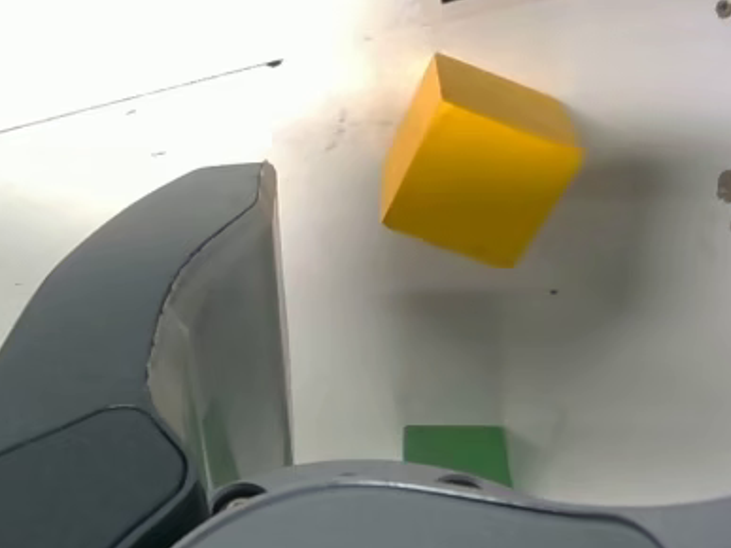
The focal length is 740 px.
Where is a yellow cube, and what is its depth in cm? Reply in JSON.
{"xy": [484, 157], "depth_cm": 19.1}
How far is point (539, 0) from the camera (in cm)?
20.7
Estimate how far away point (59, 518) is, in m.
0.065
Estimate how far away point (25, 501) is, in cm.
6.7
